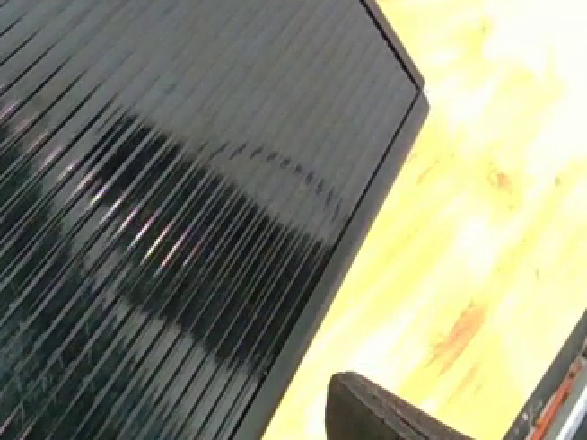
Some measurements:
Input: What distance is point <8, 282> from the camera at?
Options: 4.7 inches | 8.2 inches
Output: 8.2 inches
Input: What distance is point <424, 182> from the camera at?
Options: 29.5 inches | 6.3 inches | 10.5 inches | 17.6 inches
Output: 17.6 inches
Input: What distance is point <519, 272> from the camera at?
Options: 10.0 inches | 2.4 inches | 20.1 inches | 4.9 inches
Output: 20.1 inches
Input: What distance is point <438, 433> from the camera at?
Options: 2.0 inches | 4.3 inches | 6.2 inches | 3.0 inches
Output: 4.3 inches
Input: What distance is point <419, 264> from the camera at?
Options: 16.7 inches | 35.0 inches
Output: 16.7 inches
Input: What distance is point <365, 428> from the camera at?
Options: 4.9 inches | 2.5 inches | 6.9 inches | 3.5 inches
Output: 4.9 inches
